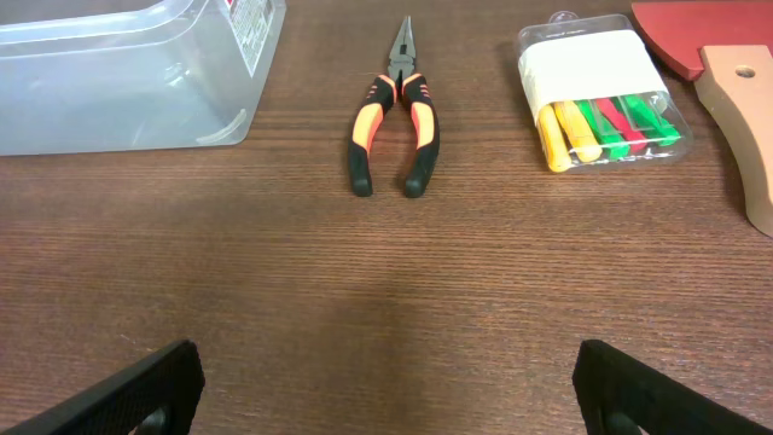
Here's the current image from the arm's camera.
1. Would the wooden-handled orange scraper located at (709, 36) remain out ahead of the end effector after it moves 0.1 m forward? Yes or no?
Yes.
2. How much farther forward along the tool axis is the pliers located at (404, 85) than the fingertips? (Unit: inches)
7.7 in.
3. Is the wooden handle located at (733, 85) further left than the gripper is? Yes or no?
No.
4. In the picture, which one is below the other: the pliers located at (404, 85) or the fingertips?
The fingertips.
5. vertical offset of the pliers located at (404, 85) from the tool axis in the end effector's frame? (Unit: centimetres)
Up 4.3 cm.
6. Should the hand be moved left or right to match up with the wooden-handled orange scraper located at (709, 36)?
Right.
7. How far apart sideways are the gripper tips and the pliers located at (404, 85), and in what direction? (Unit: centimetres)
Right 1.2 cm.
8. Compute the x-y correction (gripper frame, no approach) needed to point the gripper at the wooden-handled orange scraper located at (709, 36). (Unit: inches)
Right 8.2 in / up 2.8 in.
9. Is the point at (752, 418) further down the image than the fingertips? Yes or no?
Yes.
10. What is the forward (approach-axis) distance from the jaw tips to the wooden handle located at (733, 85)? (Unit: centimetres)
16.4 cm.
